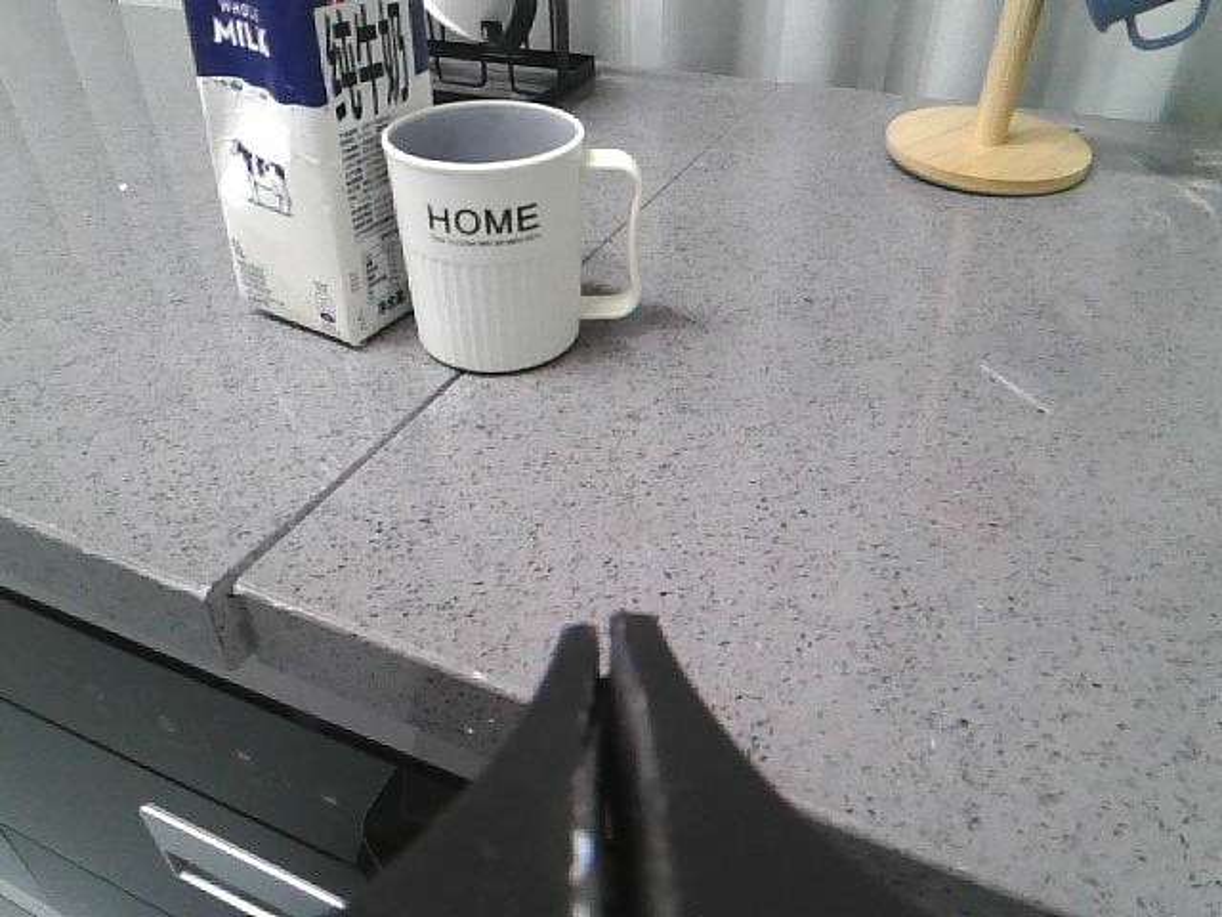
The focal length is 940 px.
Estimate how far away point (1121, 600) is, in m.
0.30
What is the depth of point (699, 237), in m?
0.53
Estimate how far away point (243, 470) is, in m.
0.36
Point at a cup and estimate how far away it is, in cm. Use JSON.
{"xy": [485, 172], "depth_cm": 35.7}
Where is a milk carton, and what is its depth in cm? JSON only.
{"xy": [302, 77], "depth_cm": 36.0}
